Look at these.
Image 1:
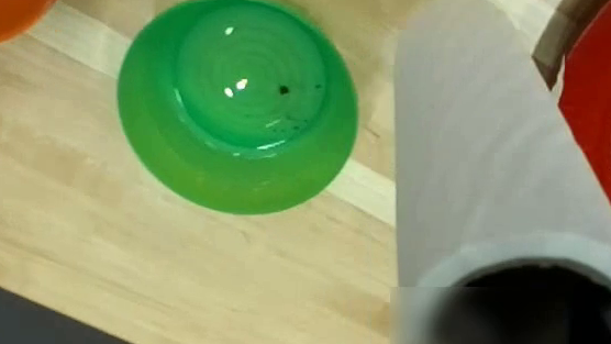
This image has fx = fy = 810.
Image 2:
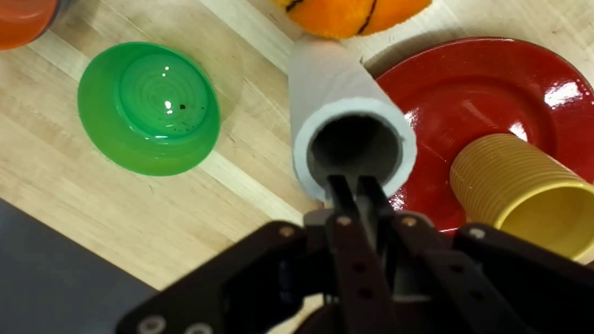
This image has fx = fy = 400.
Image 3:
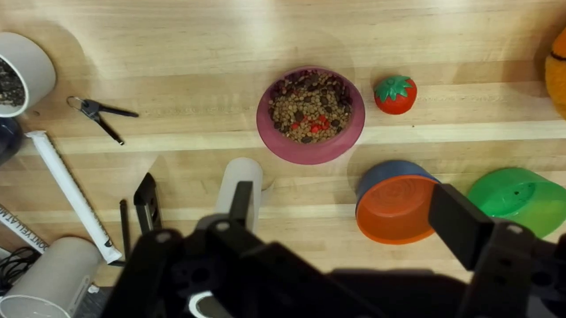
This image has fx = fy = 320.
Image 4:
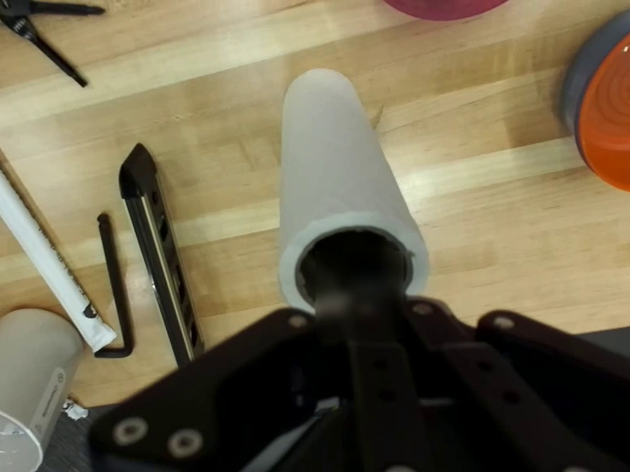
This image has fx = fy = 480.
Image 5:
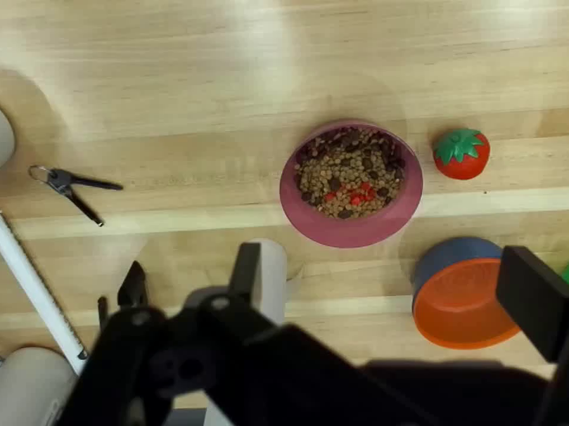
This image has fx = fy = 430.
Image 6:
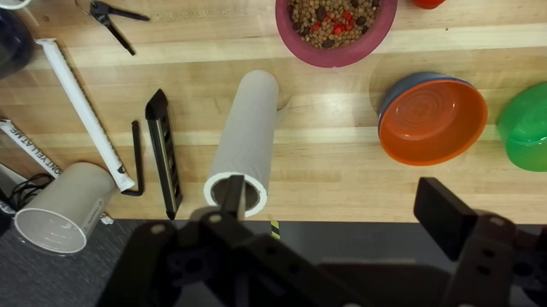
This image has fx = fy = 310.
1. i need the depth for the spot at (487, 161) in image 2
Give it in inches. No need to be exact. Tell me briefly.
Maybe 14 inches.
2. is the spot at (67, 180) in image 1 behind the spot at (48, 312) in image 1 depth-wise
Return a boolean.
False
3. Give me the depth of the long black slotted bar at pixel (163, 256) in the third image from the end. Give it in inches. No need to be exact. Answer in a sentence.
It's 14 inches away.
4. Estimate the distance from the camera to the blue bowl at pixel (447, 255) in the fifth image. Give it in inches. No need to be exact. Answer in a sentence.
I'd estimate 16 inches.
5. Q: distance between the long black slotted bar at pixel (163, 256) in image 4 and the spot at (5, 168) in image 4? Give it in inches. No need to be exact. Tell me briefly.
Around 6 inches, point to point.
